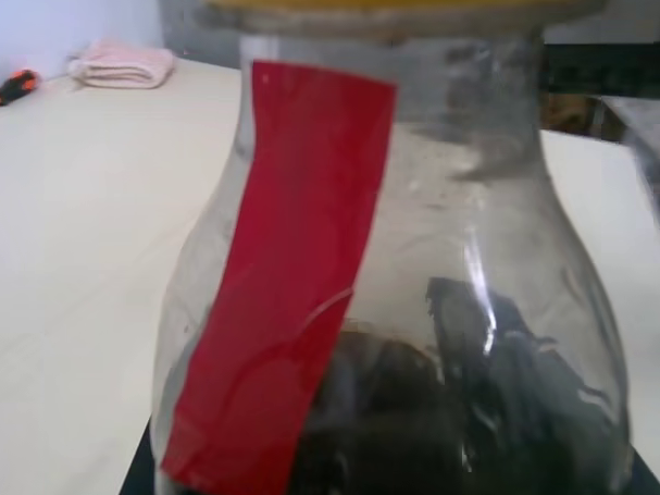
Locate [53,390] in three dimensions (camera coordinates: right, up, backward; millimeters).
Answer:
(-148, -76, -225)

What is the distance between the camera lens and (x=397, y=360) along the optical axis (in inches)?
3.61

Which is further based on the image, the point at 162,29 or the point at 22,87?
the point at 162,29

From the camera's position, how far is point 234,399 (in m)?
0.081

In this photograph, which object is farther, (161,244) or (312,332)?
(161,244)

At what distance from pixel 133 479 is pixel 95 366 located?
20.8 cm

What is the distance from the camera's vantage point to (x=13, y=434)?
20.4 centimetres

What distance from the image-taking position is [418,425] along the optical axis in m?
0.075

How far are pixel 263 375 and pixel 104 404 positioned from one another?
0.594 feet

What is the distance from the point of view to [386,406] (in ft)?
0.256

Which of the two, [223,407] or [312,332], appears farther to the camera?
[312,332]

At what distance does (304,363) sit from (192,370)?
2.5 centimetres

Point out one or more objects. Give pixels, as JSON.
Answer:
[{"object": "bottle", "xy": [394, 312]}, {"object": "drink", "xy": [453, 421]}]

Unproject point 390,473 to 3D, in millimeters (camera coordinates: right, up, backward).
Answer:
(10, -35, -67)

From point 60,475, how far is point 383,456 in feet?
0.631

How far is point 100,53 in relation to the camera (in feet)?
1.986

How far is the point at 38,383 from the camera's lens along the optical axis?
22.7 centimetres

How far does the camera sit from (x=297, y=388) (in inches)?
3.20
